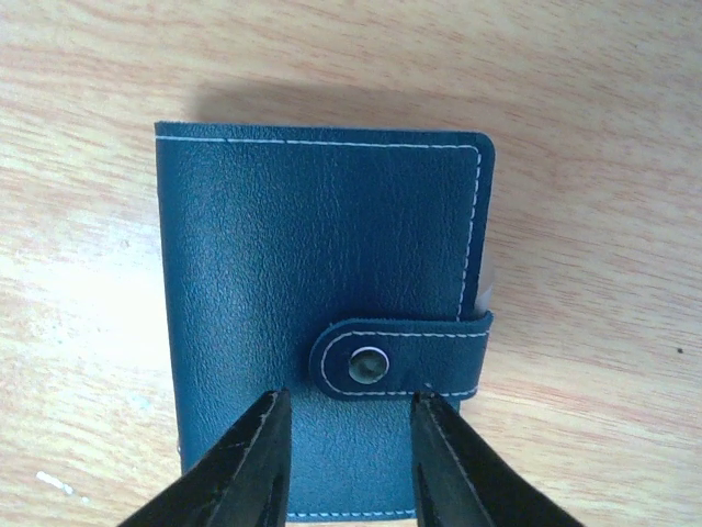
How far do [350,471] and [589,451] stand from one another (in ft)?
0.26

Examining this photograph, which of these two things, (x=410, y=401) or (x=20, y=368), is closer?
(x=410, y=401)

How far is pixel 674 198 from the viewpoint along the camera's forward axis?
0.11 metres

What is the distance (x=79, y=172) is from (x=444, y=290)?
9.8 cm

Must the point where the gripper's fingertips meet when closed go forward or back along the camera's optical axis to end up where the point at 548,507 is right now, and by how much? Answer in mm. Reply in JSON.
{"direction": "back", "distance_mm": 44}

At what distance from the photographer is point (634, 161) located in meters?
0.11

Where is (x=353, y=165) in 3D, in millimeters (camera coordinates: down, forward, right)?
(-20, 90, 1)

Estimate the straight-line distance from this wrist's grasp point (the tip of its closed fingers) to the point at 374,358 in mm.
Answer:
13

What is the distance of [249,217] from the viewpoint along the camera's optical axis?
0.09 meters

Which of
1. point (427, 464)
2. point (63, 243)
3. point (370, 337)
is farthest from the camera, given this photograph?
point (63, 243)

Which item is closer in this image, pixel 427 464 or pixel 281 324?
pixel 427 464

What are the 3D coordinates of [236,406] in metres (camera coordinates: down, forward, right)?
(0.035, 0.102, -0.026)

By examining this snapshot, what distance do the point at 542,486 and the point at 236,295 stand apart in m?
0.12

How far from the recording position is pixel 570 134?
0.352ft

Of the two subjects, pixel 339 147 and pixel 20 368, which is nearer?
pixel 339 147

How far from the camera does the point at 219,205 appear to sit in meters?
0.09

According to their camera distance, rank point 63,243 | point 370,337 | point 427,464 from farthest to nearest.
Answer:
point 63,243, point 370,337, point 427,464

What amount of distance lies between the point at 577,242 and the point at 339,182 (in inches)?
2.72

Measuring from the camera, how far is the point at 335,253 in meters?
0.09

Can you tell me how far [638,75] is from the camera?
0.338ft

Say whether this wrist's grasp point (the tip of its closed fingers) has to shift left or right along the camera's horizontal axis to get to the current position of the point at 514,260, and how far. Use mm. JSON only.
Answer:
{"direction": "right", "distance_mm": 45}

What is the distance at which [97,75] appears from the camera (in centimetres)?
10.5

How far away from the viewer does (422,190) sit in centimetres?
9.1

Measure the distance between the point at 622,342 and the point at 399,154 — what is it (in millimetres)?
89

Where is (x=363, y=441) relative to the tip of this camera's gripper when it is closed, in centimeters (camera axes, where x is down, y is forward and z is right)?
(1.1, 1.0, 0.3)

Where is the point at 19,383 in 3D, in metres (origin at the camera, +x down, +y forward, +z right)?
(0.038, 0.131, -0.101)

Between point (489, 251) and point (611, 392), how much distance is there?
6.0cm
